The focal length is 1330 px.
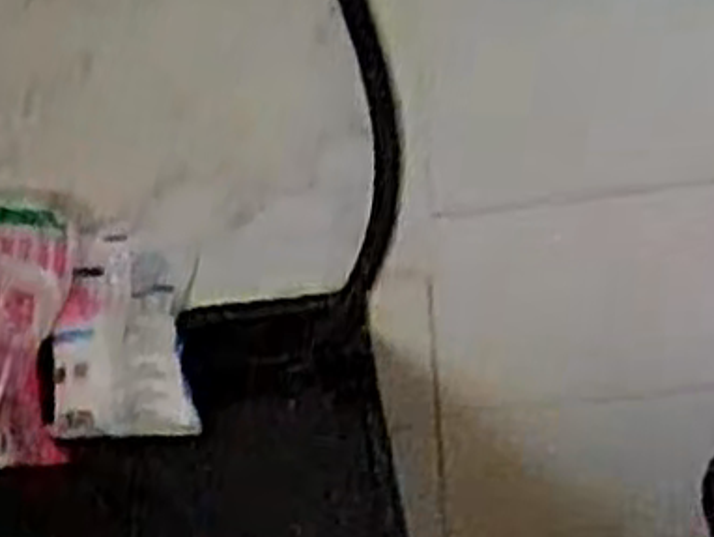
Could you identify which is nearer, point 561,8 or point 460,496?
point 561,8

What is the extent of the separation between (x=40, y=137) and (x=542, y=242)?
438 mm

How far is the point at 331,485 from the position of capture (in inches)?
45.90

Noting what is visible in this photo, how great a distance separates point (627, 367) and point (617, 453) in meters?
0.09

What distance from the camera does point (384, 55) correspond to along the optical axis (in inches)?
44.44

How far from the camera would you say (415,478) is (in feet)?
3.94

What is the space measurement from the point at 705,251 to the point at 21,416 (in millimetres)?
584

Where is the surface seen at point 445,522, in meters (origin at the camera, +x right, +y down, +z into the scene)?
(0.081, 0.232, 1.222)

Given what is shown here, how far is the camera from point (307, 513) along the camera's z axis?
1159 mm

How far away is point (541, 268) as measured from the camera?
1.14 meters

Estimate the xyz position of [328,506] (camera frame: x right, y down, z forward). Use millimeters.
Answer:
(-26, 208, 1169)

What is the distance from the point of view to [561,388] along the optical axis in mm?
1210

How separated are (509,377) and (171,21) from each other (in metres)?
0.43

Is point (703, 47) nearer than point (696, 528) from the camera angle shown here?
Yes

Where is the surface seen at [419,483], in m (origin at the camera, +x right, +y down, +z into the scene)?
(0.056, 0.194, 1.206)

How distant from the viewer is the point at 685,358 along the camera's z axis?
1204mm

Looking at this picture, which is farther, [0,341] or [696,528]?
[696,528]

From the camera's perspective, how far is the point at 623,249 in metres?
1.14

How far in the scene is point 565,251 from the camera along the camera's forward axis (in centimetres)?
113.5

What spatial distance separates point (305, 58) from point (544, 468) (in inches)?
17.28

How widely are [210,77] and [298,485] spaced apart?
35.8 cm
